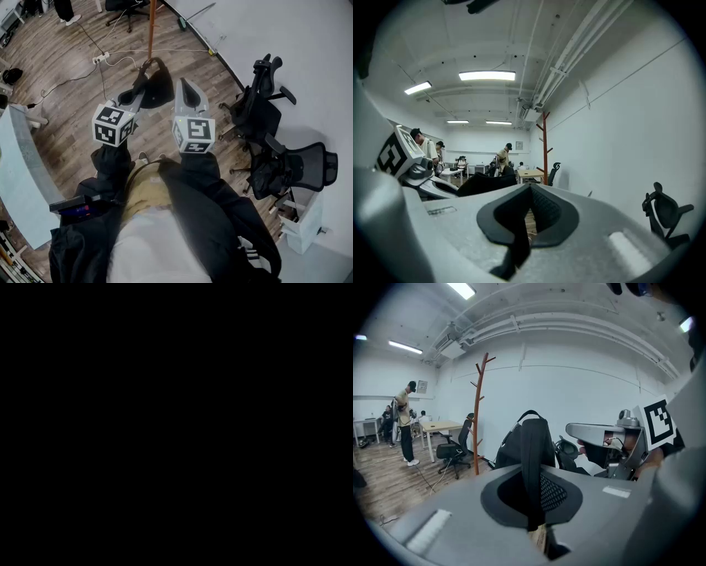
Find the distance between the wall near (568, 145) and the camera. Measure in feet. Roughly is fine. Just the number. 6
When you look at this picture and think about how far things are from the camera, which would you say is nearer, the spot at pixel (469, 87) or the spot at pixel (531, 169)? spot at pixel (469, 87)
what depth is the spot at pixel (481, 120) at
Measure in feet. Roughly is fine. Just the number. 14
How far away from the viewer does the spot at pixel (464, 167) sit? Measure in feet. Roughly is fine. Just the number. 13
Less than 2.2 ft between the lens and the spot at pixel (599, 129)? Nope.
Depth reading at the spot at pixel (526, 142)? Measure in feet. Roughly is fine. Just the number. 17
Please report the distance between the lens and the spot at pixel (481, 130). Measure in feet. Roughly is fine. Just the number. 15
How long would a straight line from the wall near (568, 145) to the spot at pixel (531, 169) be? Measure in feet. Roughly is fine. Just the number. 11
